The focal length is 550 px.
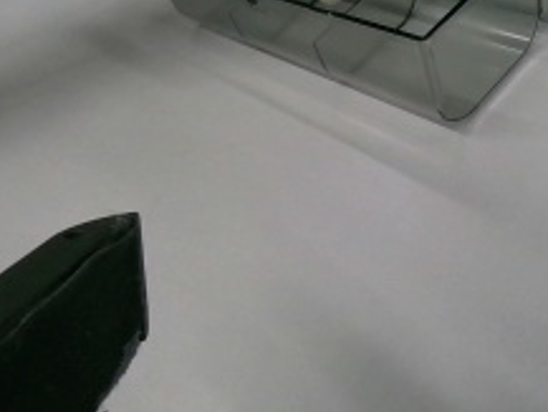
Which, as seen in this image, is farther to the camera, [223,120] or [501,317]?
[223,120]

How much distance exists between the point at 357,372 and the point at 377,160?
78 millimetres

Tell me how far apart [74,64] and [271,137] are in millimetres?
167

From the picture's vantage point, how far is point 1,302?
0.066 metres

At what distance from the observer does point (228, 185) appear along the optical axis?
0.221 meters

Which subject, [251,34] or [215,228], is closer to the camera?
[215,228]

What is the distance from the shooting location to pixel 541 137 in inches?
6.81

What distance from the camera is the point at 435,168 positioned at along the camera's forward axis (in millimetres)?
184

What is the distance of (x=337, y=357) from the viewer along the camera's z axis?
0.160 meters

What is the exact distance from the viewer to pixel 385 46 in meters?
0.174

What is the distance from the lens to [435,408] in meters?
0.140

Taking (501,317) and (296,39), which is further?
(296,39)

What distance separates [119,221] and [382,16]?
0.196m

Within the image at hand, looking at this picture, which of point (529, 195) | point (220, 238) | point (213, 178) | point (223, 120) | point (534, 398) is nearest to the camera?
point (534, 398)

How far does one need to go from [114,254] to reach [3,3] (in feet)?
1.438

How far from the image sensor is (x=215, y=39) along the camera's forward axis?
29.2 cm

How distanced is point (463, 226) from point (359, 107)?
0.073m

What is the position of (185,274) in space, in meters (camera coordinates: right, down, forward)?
(-0.031, 0.024, 0.204)

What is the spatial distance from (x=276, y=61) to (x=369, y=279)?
130mm

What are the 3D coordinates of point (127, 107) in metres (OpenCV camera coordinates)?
(-0.072, -0.050, 0.285)

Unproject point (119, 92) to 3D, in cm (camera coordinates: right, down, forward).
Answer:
(-7.9, -5.9, 29.7)

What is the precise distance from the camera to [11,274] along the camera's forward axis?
72mm

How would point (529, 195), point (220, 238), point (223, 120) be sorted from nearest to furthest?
point (529, 195)
point (220, 238)
point (223, 120)
